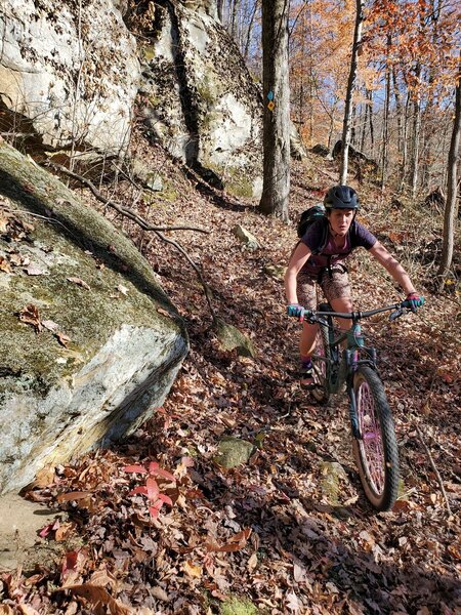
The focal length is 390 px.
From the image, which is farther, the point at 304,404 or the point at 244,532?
the point at 304,404

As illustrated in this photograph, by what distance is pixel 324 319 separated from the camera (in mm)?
4625

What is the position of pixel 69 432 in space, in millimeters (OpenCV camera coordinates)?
(-1138, 878, 2781)

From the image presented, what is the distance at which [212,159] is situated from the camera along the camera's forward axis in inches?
471

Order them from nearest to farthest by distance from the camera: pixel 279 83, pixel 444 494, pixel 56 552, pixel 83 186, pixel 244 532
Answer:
1. pixel 56 552
2. pixel 244 532
3. pixel 444 494
4. pixel 83 186
5. pixel 279 83

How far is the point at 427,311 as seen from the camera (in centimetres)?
868

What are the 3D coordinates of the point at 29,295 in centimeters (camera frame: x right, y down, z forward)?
(-150, -9, 293)

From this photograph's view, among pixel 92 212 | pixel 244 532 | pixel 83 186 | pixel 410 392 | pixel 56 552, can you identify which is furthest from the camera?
pixel 83 186

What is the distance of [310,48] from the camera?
2897cm

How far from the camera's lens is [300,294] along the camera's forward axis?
4.85 meters

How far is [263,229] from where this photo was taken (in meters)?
10.1

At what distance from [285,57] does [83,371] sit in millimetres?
10177

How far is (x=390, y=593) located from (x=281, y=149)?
32.2 ft

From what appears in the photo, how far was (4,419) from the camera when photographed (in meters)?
2.23

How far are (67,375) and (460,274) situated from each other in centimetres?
1117

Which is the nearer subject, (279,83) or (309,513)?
(309,513)

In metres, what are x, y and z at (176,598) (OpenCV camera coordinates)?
(-0.32, 1.75, 2.38)

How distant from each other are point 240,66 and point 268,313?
10.7m

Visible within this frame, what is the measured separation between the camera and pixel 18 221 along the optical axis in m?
3.52

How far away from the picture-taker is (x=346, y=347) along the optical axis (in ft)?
13.4

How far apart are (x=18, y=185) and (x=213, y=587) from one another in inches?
158

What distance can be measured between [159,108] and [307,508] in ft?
35.7

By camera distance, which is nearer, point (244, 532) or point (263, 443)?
point (244, 532)
